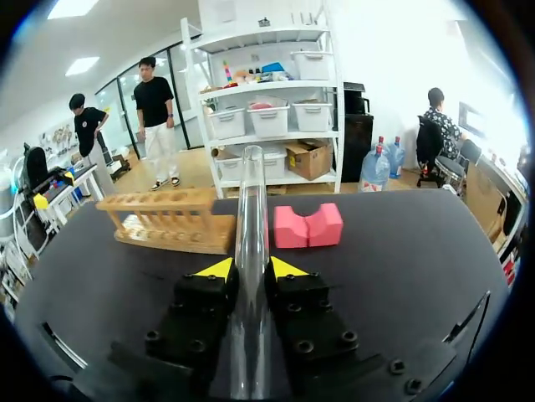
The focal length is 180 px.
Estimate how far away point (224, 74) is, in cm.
147.2
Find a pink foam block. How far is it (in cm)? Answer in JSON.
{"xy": [290, 225], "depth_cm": 20.6}
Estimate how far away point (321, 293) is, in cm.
7.6
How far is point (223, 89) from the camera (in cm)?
119.3
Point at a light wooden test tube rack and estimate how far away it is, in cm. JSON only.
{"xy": [175, 219], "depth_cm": 27.2}
